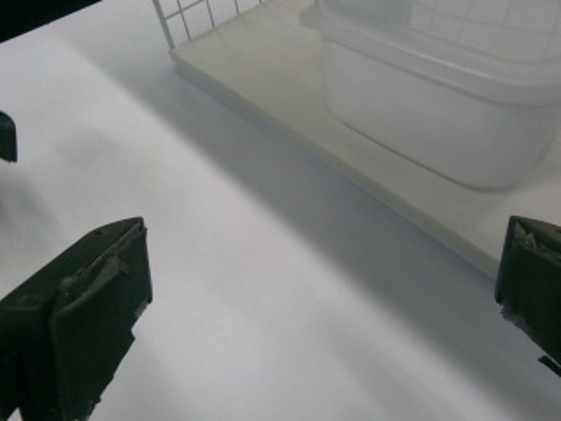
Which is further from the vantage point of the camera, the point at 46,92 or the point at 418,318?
the point at 46,92

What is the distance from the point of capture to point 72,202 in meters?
0.231

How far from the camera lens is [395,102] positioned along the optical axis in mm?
177

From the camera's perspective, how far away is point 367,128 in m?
0.205

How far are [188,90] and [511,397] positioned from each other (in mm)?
266

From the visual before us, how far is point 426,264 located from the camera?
0.180 meters

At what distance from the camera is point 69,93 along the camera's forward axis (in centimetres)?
30.1

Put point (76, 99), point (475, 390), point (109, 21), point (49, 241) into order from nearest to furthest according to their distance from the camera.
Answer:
point (475, 390), point (49, 241), point (76, 99), point (109, 21)

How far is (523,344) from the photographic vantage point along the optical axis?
0.503 feet

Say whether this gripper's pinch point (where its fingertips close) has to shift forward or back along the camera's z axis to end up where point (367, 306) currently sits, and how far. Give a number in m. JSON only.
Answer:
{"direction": "forward", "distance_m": 0.059}

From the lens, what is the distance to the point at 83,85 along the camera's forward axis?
0.307 m

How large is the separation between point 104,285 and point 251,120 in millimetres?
199

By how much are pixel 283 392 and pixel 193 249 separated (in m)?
0.084

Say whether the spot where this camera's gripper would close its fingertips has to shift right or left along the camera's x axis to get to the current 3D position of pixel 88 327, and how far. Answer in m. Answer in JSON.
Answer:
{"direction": "left", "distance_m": 0.046}

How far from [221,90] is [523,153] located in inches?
7.37

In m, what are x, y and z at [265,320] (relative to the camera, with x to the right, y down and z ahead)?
(-0.007, 0.050, 0.173)

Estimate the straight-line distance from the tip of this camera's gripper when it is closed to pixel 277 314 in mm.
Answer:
76

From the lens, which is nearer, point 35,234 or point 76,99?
point 35,234

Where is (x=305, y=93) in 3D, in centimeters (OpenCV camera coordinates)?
(1.6, -7.4, 24.2)

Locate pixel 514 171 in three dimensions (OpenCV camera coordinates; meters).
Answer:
(0.105, -0.018, 0.168)

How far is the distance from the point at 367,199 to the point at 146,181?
13.2 cm

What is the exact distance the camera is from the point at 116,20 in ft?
1.207

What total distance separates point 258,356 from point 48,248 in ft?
0.442

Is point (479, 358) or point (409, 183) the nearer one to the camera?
point (479, 358)

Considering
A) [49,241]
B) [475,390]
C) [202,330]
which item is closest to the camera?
[475,390]

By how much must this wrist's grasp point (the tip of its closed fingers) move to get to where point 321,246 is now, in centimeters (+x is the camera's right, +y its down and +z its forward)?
(0.9, 1.2, 8.1)

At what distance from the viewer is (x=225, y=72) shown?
0.877ft
